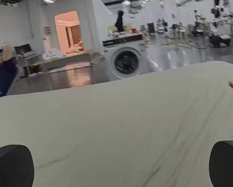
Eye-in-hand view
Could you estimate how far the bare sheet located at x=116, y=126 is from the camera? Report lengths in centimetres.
60.8 cm
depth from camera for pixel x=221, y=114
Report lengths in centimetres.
49.6 cm
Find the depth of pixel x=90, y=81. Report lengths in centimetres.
352.8 cm
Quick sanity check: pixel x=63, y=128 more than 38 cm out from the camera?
yes
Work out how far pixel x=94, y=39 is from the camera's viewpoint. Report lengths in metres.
6.820 m
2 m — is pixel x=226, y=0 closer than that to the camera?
no
